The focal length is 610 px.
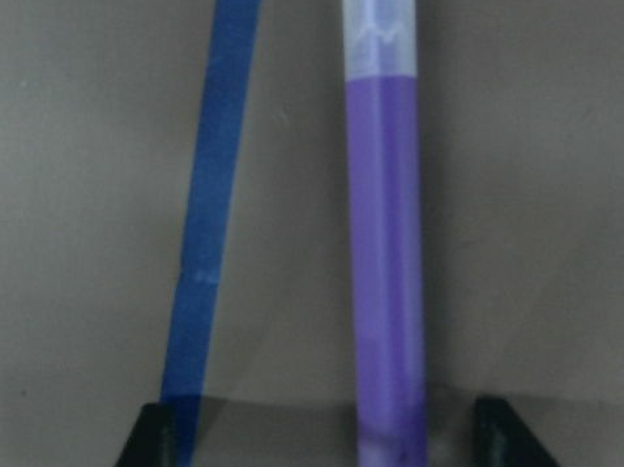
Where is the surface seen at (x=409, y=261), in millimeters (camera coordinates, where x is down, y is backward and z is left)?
(6, -134, -21)

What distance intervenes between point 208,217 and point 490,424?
3.09 inches

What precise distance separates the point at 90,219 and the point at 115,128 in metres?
0.023

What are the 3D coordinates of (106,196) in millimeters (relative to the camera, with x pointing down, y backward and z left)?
(-9, -141, 49)

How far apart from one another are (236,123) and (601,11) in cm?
8.7

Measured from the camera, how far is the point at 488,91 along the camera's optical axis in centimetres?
14.1

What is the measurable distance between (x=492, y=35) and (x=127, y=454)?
0.121 m

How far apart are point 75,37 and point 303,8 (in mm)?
54

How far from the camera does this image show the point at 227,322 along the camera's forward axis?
146 mm

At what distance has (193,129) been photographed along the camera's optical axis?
5.52 inches

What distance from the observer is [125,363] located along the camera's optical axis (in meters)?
0.146

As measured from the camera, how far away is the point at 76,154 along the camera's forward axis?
0.459ft

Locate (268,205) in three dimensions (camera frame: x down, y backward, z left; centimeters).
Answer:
(-0.7, -14.3, 1.0)

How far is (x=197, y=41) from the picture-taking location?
0.138 meters

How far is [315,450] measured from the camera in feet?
0.494

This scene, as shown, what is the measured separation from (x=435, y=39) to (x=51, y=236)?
4.00 inches

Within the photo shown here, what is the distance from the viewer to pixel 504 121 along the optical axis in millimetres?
142

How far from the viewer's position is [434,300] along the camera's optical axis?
0.147m
